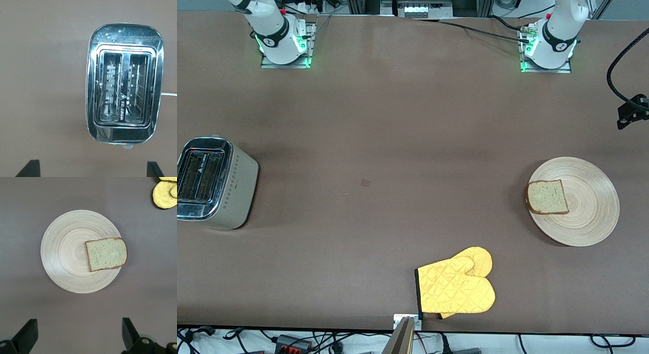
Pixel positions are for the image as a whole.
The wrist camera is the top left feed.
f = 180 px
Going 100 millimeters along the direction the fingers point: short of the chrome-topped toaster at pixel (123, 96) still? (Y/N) Y
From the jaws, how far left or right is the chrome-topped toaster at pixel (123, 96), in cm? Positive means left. -4.6
